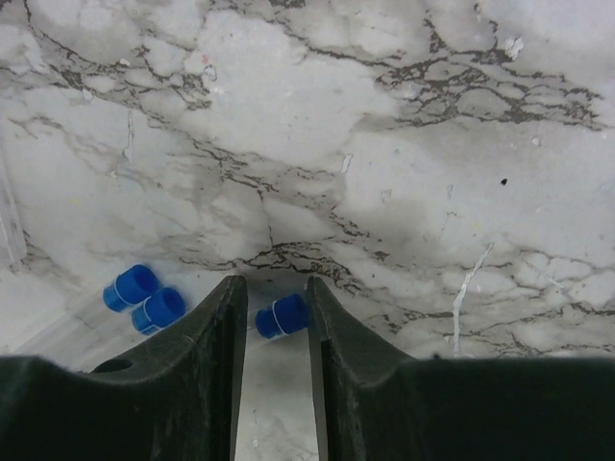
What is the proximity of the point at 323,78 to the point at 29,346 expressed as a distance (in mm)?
156

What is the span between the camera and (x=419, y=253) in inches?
5.72

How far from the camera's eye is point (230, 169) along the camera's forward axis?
141mm

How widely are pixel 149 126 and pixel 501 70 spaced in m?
0.113

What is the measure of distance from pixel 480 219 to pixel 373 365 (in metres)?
0.086

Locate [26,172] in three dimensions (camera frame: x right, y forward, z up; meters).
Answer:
(-0.102, 0.146, 0.021)

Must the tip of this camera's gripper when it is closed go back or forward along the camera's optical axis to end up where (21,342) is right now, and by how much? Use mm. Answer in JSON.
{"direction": "forward", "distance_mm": 20}

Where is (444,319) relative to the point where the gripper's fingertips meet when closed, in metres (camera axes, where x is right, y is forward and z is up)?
(0.061, 0.004, -0.012)

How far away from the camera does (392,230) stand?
0.472 ft

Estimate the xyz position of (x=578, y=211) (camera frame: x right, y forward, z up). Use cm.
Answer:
(8.8, 13.8, 0.6)

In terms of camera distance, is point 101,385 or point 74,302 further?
point 74,302

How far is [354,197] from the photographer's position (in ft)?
0.463

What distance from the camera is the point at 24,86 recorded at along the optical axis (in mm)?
137

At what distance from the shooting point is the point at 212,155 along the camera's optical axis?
5.52 inches

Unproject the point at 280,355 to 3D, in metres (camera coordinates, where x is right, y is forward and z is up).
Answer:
(-0.011, 0.162, -0.049)

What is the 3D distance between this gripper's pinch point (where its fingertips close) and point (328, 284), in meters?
0.019

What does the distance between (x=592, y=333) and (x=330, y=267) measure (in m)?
0.096

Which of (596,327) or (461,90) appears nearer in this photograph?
(461,90)

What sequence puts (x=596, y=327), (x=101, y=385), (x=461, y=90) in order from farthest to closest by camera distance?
(x=596, y=327) > (x=461, y=90) > (x=101, y=385)

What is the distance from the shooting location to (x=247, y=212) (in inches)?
5.72

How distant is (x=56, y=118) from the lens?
0.459 ft

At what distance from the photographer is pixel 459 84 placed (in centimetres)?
12.9

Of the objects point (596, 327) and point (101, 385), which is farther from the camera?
point (596, 327)

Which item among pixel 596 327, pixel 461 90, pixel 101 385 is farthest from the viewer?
pixel 596 327

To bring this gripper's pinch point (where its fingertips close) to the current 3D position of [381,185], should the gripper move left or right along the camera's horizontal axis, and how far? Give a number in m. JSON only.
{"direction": "right", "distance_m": 0.036}

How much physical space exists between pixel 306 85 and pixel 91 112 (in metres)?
0.073
